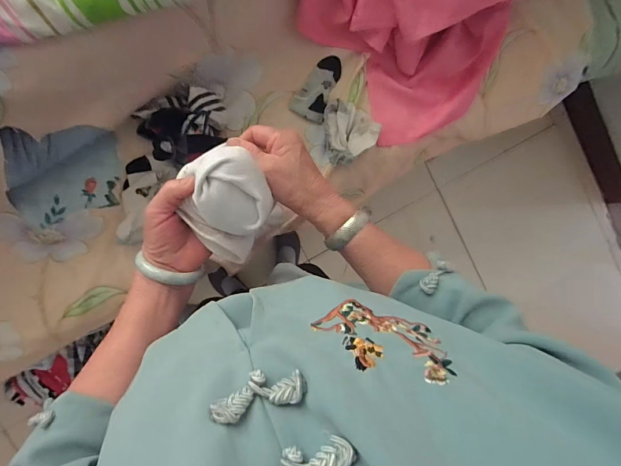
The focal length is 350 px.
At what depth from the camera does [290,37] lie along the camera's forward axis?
0.67 metres

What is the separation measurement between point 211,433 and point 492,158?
1572 mm

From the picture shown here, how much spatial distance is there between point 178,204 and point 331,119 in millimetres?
463

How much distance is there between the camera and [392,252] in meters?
0.36

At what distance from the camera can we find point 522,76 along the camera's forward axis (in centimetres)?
80.1

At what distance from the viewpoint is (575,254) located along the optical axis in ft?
5.17

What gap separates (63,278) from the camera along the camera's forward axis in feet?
2.15

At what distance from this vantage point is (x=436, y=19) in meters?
0.62

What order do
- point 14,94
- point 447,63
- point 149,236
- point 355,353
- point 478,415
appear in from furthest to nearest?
point 447,63 > point 14,94 > point 149,236 > point 355,353 > point 478,415

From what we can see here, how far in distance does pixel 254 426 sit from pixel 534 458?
130mm

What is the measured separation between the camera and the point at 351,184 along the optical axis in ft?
2.56

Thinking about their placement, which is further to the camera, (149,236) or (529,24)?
(529,24)

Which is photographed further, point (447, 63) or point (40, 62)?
point (447, 63)

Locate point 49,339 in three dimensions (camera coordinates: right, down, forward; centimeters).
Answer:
(-51.7, 21.0, 66.6)

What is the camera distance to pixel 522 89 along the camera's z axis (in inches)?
32.04

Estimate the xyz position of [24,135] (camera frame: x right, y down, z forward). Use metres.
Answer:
(-0.445, -0.153, 0.512)

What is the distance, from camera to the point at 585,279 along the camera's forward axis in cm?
158.2

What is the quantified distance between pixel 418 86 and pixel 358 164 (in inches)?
8.28

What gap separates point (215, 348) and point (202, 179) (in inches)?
5.69

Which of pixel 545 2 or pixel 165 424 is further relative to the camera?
pixel 545 2

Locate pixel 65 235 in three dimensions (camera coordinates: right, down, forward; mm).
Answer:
(-479, 3, 653)

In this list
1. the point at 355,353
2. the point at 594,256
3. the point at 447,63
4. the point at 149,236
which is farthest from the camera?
the point at 594,256

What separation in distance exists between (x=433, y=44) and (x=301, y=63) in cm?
28.0
